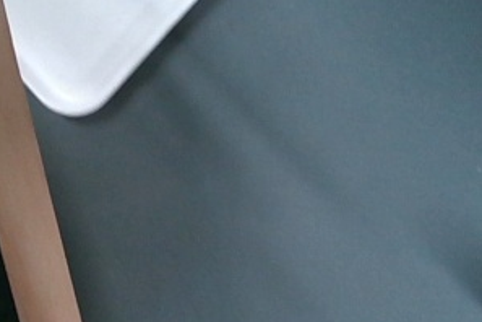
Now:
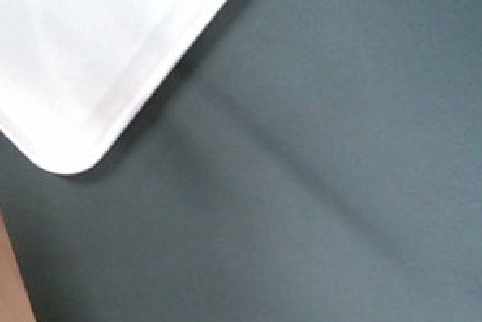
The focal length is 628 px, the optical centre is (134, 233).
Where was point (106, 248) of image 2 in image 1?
[103, 185]
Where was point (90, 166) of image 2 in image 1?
[94, 110]
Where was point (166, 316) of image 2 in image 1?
[153, 248]
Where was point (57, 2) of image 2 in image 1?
out of view
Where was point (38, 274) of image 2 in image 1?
hidden
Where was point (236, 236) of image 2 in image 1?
[219, 178]
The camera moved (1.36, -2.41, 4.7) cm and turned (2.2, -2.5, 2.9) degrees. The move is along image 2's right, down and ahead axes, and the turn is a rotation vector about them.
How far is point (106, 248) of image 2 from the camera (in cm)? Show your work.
In image 1: (103, 185)
Lens distortion: small
Without the rotation = (103, 185) rotated by (-2.2, 2.5, -2.9) degrees = (129, 210)
Shift in y = 210 − 248 = -38 px
Pixels from centre = 210 − 233 = -23 px
Depth = (focal length × move down − pixels from centre × move ahead) ÷ shift = (628 × (-2.41) − (-23) × 4.7) ÷ (-38) = (-1513.48 − (-108.1)) ÷ (-38) = -1405.38 ÷ (-38) = 37.0 cm
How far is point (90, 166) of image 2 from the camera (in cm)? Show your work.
In image 1: (94, 110)
Lens distortion: small
Without the rotation = (94, 110) rotated by (-2.2, 2.5, -2.9) degrees = (116, 137)
Shift in y = 137 − 166 = -29 px
Pixels from centre = 137 − 233 = -96 px
Depth = (focal length × move down − pixels from centre × move ahead) ÷ shift = (628 × (-2.41) − (-96) × 4.7) ÷ (-29) = (-1513.48 − (-451.2)) ÷ (-29) = -1062.28 ÷ (-29) = 36.6 cm
